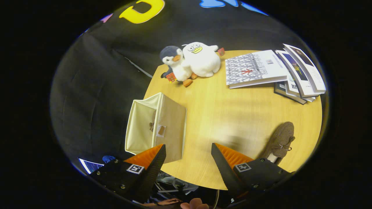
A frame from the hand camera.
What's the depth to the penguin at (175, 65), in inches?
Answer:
Looks like 14.7 in.
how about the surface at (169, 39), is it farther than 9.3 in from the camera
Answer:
Yes.
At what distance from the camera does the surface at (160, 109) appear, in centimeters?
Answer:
Approximately 28.1 cm.
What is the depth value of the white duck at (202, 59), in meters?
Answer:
That's 0.332 m.
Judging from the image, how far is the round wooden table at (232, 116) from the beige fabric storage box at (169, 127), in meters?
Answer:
It comes to 0.225 m.
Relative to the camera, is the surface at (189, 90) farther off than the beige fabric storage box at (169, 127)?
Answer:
Yes.
